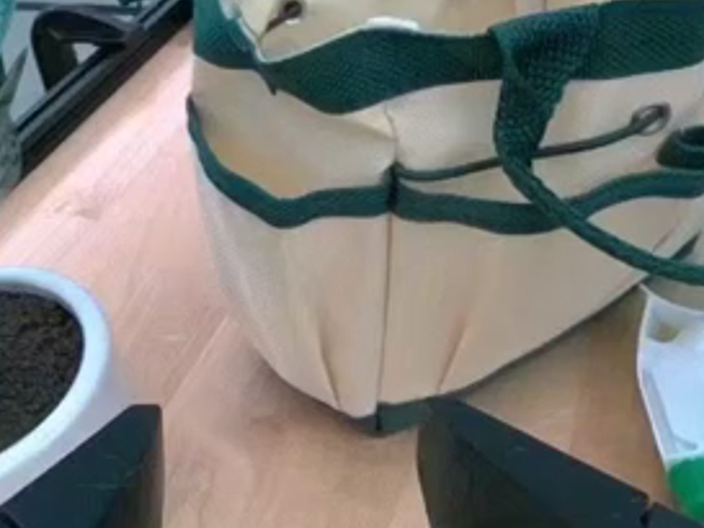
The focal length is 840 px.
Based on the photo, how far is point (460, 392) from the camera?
1.007 ft

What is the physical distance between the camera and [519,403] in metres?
0.30

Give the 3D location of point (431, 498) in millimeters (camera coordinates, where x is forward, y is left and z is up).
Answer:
(104, -9, -29)

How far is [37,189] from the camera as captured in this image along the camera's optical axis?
1.411 feet

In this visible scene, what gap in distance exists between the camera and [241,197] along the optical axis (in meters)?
0.23

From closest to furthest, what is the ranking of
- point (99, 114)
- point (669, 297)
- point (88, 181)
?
point (669, 297), point (88, 181), point (99, 114)

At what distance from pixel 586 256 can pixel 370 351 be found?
0.07 m

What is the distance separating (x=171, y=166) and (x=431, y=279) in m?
0.23

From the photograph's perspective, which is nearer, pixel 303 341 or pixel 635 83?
pixel 635 83

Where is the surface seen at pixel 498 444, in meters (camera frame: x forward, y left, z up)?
(0.093, -0.015, -0.019)

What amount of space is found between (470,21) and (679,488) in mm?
179

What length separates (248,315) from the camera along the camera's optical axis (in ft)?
0.88

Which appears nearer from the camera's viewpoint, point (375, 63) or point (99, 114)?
point (375, 63)

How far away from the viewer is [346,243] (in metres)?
0.23

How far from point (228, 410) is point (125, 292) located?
3.44 inches

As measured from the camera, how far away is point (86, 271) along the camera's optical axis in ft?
1.22

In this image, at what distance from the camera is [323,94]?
0.20 meters

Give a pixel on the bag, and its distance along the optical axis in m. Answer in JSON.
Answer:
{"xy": [509, 119], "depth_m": 0.205}
